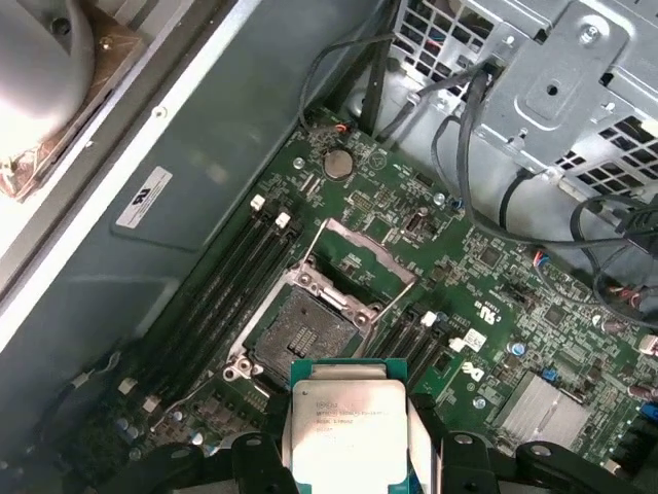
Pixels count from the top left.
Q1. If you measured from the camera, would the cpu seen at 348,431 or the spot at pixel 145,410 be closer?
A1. cpu seen at 348,431

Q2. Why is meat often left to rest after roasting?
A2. Resting helps the meat keep its juices when it is sliced.

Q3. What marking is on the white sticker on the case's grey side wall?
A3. A barcode with some printed text.

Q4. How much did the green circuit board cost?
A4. Can't tell from the photo.

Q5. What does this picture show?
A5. A gripper holds a processor above a green motherboard with an open CPU socket, inside a metal computer case with cables around it.

